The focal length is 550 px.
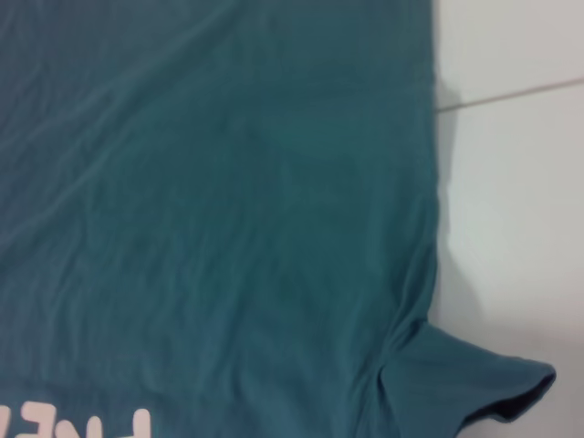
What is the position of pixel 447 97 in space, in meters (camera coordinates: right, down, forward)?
(0.096, -0.080, 0.357)

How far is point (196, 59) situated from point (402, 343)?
28.6 centimetres

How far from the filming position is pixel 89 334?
0.38 meters

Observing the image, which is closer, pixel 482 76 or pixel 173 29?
pixel 482 76

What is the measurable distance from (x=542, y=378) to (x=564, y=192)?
4.05 inches

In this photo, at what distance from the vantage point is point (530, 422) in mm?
268

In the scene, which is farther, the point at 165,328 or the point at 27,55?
the point at 27,55

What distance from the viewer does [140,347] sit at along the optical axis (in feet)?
1.17

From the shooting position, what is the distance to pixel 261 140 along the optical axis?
1.299 ft

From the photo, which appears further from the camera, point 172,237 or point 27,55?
point 27,55

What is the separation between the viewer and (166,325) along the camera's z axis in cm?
35.8

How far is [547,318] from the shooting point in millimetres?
283

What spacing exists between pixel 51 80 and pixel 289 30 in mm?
234

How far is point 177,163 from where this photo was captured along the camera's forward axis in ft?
1.36

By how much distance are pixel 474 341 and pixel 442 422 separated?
46 mm

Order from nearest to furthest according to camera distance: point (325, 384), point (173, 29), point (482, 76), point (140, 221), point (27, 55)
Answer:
1. point (325, 384)
2. point (482, 76)
3. point (140, 221)
4. point (173, 29)
5. point (27, 55)

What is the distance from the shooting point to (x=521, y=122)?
13.05 inches

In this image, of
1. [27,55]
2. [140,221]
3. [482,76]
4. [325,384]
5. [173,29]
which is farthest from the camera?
[27,55]

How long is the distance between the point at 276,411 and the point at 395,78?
0.747ft

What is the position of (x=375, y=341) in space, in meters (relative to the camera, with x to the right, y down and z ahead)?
(0.043, 0.067, 0.307)

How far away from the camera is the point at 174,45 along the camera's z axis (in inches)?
18.51

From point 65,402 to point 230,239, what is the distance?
14.8cm

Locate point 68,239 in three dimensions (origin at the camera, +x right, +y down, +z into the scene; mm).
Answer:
(-172, 14, 418)
